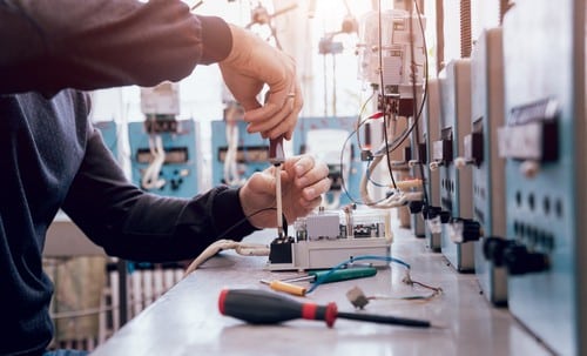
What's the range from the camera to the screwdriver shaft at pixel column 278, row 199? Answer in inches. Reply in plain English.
It's about 48.0 inches away.
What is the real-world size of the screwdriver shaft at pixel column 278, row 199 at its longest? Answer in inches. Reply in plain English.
Best guess, 3.8 inches.
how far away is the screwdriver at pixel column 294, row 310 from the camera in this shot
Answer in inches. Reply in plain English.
Close to 36.1 inches.
